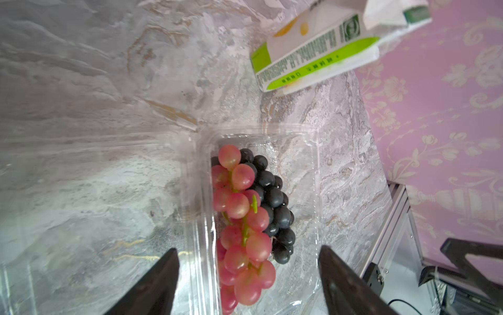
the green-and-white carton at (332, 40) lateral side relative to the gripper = right
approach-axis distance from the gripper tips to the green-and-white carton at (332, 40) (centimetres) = 8.9
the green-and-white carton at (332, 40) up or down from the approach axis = up
